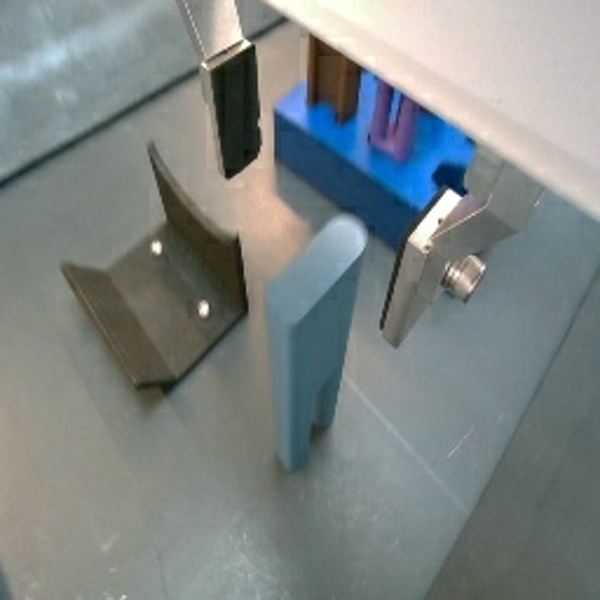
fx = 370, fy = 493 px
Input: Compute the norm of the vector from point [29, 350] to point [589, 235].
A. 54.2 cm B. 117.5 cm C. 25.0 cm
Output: A. 54.2 cm
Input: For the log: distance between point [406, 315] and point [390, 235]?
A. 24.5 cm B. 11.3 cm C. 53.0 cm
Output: A. 24.5 cm
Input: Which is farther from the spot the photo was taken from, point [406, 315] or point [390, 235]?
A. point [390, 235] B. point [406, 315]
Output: A. point [390, 235]
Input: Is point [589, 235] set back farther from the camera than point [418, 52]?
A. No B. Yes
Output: B. Yes
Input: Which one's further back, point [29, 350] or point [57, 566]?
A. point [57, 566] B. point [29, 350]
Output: B. point [29, 350]
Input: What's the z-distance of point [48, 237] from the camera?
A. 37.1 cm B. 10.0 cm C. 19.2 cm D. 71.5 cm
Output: A. 37.1 cm
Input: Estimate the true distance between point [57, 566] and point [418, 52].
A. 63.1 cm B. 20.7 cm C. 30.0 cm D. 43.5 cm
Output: C. 30.0 cm
